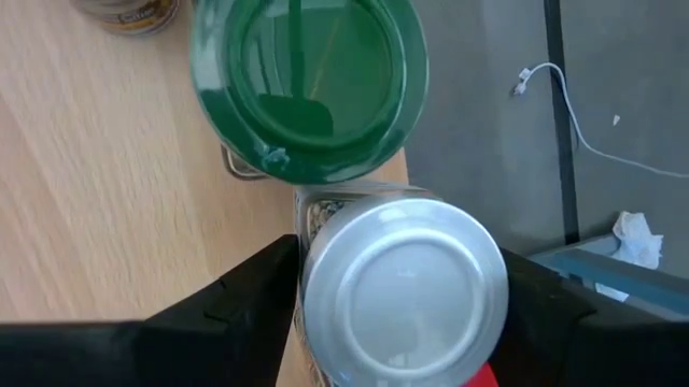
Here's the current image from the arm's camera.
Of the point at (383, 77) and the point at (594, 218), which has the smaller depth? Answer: The point at (383, 77).
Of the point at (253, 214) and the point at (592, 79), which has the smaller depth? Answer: The point at (253, 214).
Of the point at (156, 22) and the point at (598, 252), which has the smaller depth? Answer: The point at (156, 22).
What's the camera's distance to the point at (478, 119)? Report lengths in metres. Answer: 1.24 metres.
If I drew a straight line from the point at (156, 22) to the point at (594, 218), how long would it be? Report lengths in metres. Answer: 1.72 metres.
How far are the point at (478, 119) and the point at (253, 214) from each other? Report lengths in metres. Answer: 1.23 metres.
